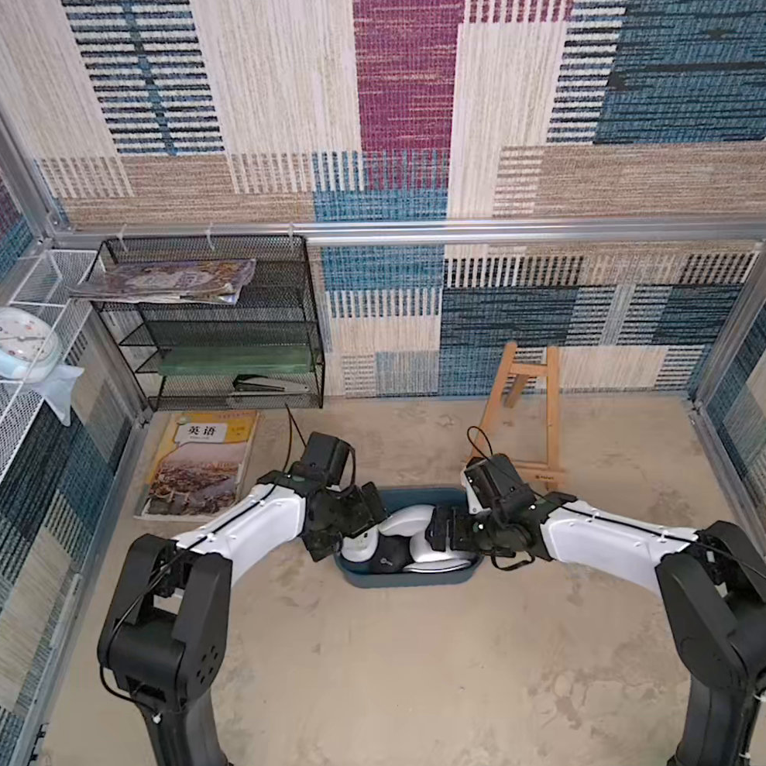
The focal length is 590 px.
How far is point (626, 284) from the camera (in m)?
1.067
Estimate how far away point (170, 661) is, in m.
0.496
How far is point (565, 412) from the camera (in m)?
1.207
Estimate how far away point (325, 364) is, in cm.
117.8
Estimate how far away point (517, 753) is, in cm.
81.1
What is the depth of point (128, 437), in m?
1.229
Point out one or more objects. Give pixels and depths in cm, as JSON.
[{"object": "white round clock", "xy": [21, 345], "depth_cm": 76.4}, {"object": "black stapler", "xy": [245, 382], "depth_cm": 110.5}, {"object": "magazine on shelf top", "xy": [152, 282], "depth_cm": 88.4}, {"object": "black wire mesh shelf", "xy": [245, 352], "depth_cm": 113.2}]
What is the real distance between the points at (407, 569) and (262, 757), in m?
0.334
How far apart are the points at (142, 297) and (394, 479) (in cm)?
52.3
